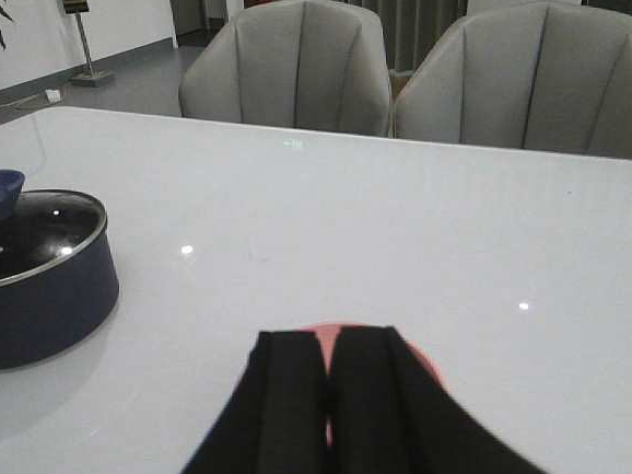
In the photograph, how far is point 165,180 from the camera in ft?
2.543

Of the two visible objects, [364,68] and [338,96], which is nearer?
[364,68]

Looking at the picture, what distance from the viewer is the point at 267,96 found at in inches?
47.99

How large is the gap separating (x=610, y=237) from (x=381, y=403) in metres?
0.579

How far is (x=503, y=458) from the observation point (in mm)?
74

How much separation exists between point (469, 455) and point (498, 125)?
107.4 cm

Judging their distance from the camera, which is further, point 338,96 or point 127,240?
point 338,96

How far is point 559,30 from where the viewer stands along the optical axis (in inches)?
38.86

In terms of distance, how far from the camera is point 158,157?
85.6cm

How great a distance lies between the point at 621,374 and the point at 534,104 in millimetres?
744

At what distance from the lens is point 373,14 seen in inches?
44.45

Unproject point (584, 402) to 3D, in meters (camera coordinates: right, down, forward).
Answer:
(0.196, 0.120, 0.395)

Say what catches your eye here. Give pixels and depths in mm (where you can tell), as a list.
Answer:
- bowl (342, 325)
- pot (34, 289): 412 mm

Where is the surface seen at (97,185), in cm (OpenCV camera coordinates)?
(-31.2, -7.4, 77.3)

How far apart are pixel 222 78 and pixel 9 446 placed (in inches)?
37.31

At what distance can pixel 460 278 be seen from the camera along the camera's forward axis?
53.2cm

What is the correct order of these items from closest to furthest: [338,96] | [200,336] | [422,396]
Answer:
[422,396], [200,336], [338,96]

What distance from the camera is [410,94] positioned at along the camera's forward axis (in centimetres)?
102.8
